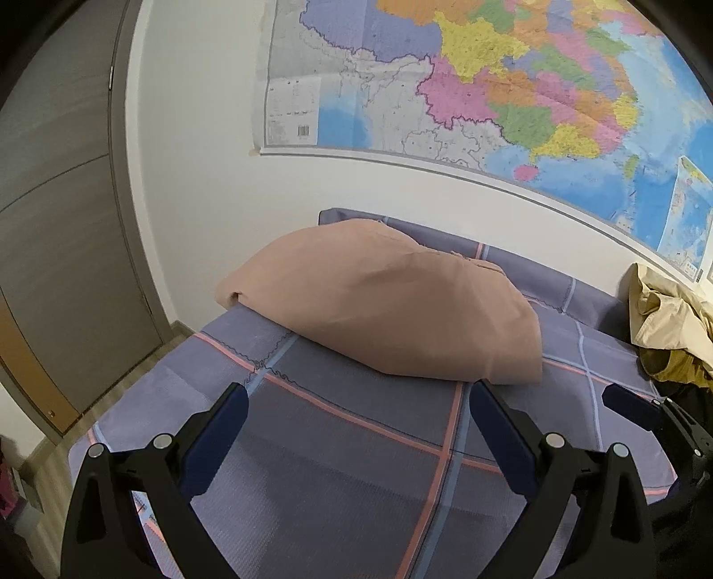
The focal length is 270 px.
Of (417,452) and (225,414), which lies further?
(417,452)

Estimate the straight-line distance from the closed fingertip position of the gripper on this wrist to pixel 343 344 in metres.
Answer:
0.109

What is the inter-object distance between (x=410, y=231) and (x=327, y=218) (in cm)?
16.4

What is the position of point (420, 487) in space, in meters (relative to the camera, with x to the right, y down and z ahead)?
(0.043, 0.128, 0.151)

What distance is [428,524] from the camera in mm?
129

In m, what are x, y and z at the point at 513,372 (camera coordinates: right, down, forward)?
(0.141, 0.065, 0.212)

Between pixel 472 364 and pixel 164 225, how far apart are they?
44.64 inches

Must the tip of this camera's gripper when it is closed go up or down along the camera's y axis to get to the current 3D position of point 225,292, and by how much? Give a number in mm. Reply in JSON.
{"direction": "up", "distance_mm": 45}

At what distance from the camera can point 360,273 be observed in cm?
27.6

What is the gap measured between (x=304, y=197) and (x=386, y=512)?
53.7cm

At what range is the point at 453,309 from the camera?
24.4 centimetres

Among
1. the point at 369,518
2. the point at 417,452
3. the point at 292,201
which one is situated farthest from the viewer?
the point at 292,201

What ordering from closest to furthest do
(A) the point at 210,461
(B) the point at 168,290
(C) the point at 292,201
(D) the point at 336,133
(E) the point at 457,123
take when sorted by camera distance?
(A) the point at 210,461
(E) the point at 457,123
(D) the point at 336,133
(C) the point at 292,201
(B) the point at 168,290

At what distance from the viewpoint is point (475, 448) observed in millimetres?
176

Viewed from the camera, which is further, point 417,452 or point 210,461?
point 417,452

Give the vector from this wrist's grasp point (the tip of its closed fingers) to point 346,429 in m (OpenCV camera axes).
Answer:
(-0.008, 0.061, 0.057)

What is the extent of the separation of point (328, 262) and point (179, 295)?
1.120 metres

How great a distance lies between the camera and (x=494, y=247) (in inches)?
15.67

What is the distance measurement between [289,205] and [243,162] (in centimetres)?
16.6

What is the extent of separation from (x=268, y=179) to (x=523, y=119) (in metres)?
0.510

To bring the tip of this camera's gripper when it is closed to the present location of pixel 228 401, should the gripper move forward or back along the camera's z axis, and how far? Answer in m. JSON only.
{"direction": "back", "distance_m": 0.044}

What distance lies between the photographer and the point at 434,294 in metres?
0.255

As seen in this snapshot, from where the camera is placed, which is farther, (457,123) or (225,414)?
(457,123)

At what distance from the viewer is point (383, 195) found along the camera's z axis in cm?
45.1

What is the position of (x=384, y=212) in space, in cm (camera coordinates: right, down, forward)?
(4.7, -15.8, 46.6)

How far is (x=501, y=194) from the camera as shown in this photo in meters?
0.361

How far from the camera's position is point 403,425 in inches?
7.59
